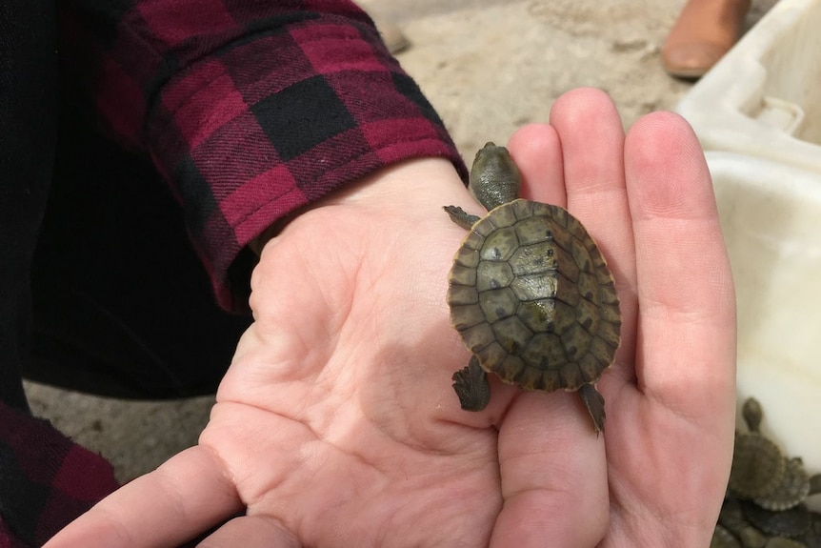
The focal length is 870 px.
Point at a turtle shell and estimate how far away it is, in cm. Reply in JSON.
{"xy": [535, 298], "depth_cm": 22.0}
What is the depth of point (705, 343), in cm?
21.0
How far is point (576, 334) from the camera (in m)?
0.22
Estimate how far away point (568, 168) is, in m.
0.24
